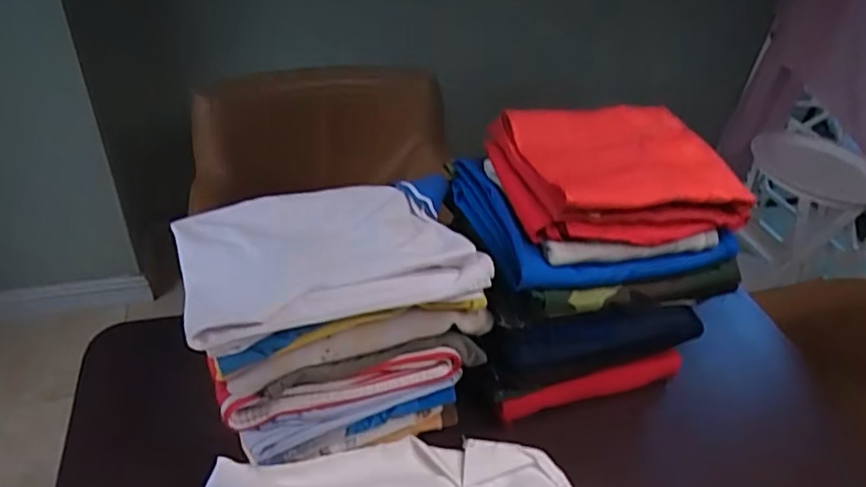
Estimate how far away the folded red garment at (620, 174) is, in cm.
66.1
